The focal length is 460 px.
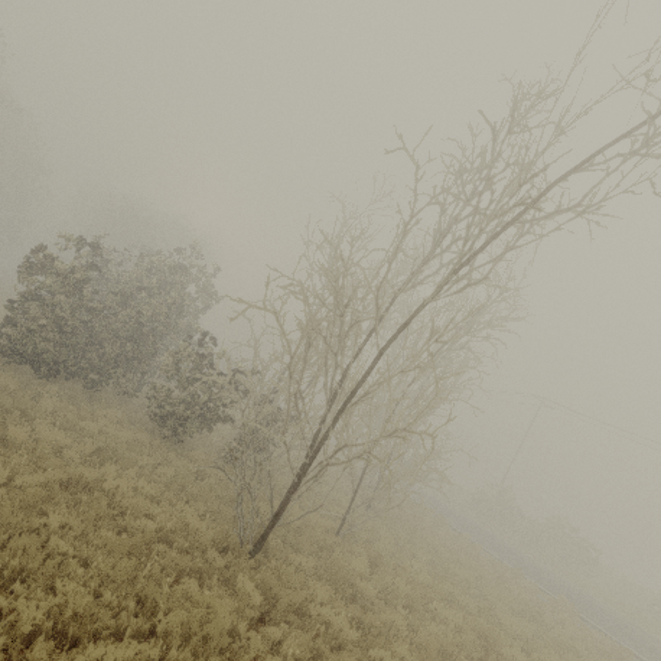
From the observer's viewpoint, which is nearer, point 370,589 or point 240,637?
point 240,637

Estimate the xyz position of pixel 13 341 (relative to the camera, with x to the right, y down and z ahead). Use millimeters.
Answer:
(-9900, 380, 13835)

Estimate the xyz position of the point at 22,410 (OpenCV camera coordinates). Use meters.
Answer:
(-7.72, 2.03, 10.99)

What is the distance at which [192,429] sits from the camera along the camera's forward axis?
1419 centimetres

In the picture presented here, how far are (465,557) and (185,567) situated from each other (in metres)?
14.4

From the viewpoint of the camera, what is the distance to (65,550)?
6.34 metres

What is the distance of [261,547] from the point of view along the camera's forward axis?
970 centimetres

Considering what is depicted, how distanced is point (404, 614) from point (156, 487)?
636cm

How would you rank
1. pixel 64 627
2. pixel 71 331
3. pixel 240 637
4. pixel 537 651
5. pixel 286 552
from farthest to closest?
pixel 71 331
pixel 537 651
pixel 286 552
pixel 240 637
pixel 64 627

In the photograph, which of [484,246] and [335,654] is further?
[484,246]

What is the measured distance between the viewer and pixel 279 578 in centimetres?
879

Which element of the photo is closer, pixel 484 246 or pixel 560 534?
pixel 484 246

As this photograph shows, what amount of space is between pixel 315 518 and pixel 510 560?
1563 cm

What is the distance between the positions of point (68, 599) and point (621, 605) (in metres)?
32.1

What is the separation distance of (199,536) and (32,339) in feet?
29.9

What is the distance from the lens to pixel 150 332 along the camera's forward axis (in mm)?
17064

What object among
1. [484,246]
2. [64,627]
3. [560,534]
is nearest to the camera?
[64,627]

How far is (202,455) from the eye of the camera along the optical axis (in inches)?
554

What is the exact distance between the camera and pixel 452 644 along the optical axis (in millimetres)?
9378

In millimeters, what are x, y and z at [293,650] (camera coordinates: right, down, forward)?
(-575, 4907, 6714)
